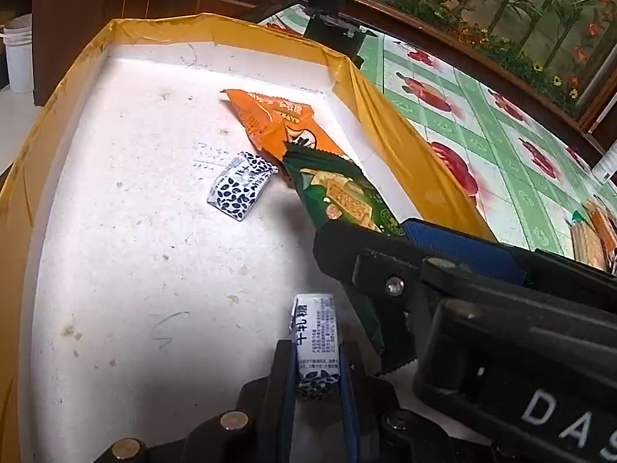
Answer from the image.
Q: Which would a tape measure from the camera show a bigger reading for, the small blue-and-white candy at column 315, row 331 or the orange packet at column 262, row 116?
A: the orange packet
Q: If a horizontal line swept up the image from its bottom edge, which would it touch first, the small blue-and-white candy at column 315, row 331 or the green packet at column 343, row 198?
A: the small blue-and-white candy
